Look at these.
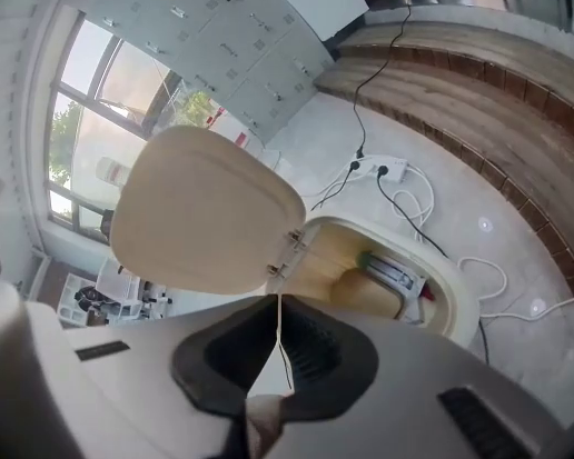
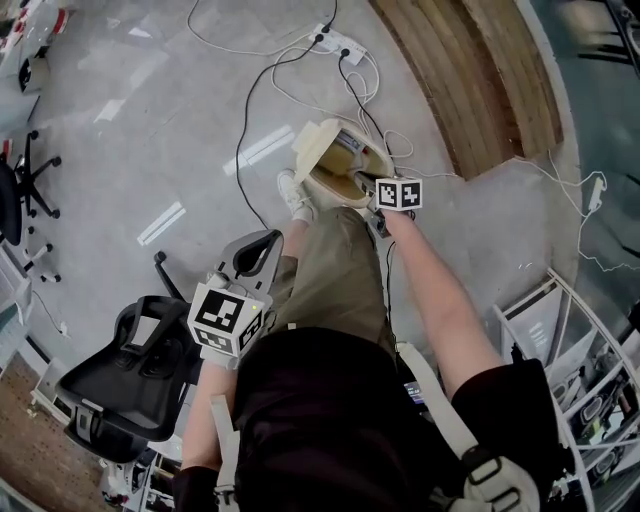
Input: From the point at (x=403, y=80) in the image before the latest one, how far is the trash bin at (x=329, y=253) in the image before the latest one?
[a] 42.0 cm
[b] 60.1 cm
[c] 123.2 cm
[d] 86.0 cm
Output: [d]
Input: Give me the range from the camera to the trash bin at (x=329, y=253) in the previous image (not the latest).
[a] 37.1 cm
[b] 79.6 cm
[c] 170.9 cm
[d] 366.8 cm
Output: [a]
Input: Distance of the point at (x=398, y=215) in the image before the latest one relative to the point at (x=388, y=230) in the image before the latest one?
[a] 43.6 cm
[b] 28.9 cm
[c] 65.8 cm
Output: [a]
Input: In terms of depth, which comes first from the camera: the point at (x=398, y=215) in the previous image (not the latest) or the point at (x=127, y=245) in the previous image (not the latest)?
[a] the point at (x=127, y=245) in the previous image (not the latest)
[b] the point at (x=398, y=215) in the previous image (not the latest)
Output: [a]
